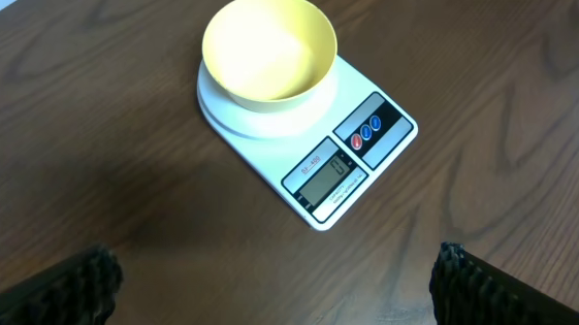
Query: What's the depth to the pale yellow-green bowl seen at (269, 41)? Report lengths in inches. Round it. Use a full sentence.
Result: The pale yellow-green bowl seen at (269, 41) lies at roughly 13 inches from the camera.
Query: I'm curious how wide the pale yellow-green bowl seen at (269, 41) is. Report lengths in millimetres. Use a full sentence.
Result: The true width of the pale yellow-green bowl seen at (269, 41) is 112 millimetres.
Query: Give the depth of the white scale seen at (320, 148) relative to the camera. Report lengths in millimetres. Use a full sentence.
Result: In camera coordinates, the white scale seen at (320, 148) has a depth of 325 millimetres.
